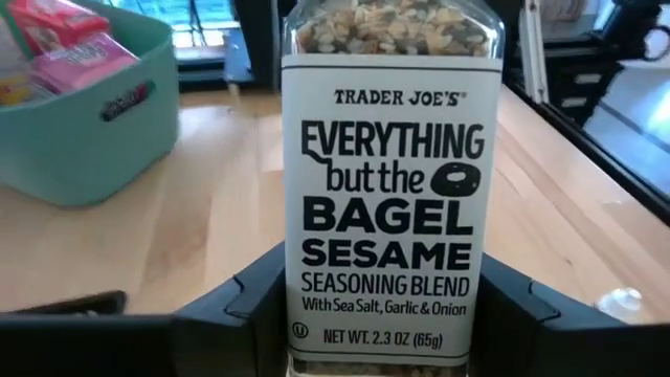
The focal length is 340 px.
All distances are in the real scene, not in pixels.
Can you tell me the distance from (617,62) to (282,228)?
651mm

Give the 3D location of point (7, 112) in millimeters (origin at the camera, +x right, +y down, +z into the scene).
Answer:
(-222, -53, 226)

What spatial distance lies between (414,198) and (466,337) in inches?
1.38

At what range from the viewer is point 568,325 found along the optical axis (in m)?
0.055

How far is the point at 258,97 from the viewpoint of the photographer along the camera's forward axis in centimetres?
47.2

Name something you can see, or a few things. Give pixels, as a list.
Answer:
- clear seasoning jar (382, 189)

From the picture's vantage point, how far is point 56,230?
0.297 meters

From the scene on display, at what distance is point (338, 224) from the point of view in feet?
0.229

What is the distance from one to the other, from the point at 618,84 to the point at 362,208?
3113 mm

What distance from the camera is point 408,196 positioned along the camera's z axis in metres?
0.068

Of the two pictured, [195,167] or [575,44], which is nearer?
[195,167]

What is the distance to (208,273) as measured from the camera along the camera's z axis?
270 millimetres

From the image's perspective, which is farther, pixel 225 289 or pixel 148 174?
pixel 148 174

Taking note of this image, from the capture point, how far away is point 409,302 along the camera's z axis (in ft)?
0.239

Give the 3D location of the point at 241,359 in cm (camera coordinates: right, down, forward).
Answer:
(-1.5, 2.6, 5.2)

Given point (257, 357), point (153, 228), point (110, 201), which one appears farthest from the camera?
point (110, 201)

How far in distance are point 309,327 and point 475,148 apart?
5.2cm

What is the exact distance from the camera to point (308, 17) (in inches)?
2.56
